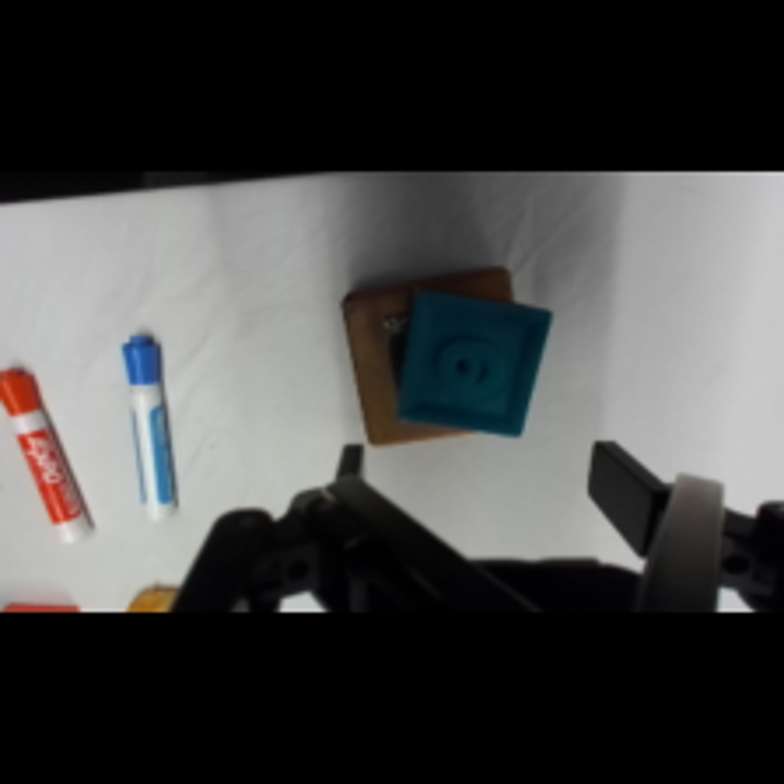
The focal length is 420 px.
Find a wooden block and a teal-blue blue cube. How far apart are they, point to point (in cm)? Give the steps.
Wooden block: pixel (369, 313), depth ≈ 21.9 cm
Teal-blue blue cube: pixel (470, 362), depth ≈ 20.7 cm
Difference across the image ≈ 5.7 cm
Depth difference = 21.9 − 20.7 = 1.2 cm
Total distance = √(difference across the image² + depth difference²) = √(5.7² + 1.2²) = 5.8 cm
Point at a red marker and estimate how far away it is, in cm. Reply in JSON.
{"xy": [19, 393], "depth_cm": 26.7}
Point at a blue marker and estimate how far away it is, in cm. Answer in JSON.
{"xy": [141, 358], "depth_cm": 25.6}
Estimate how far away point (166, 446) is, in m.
0.278
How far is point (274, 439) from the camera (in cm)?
28.2
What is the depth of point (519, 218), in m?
0.241
